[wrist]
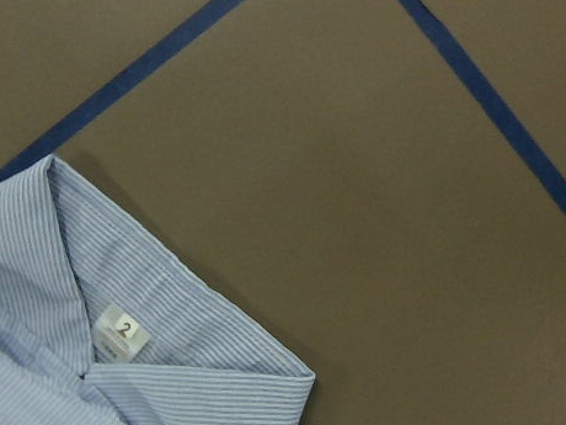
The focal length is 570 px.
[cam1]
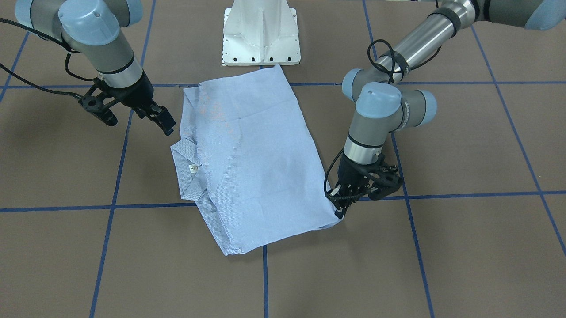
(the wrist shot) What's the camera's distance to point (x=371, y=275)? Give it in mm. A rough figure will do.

Approximately 271 millimetres.

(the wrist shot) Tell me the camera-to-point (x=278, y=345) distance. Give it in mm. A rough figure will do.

Approximately 270 millimetres.

